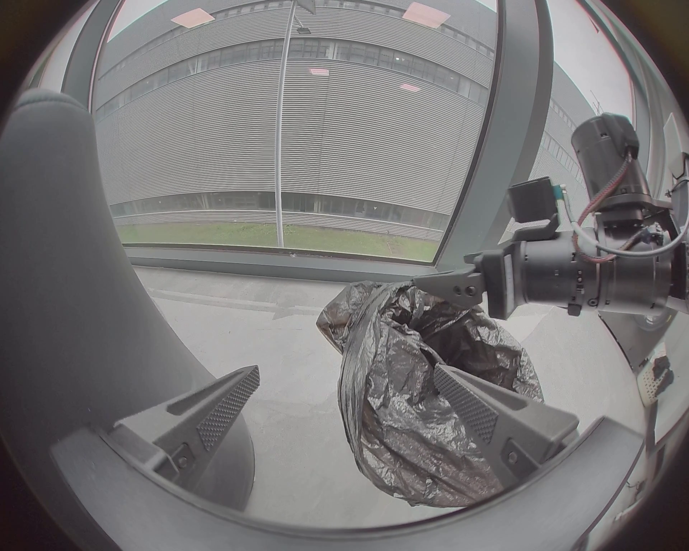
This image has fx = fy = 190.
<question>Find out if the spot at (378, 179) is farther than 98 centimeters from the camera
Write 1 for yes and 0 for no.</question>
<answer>0</answer>
